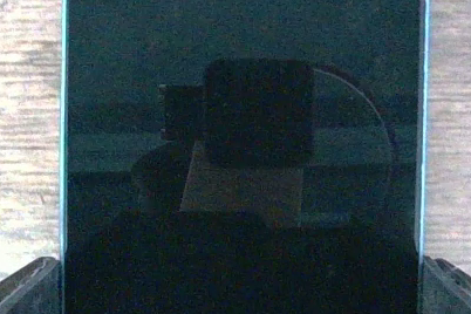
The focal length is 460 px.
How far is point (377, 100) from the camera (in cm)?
9.0
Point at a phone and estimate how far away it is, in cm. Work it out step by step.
Location: (247, 52)
Endpoints: (61, 156), (425, 162)
Span in the image = sqrt((425 - 61)^2 + (162 - 156)^2) = 364 px
Real span: about 7.2 cm
Depth = focal length * real span / span in the image = 460 * 7.2 / 364 = 9.1 cm
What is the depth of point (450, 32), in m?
0.096
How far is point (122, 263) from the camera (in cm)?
9.0
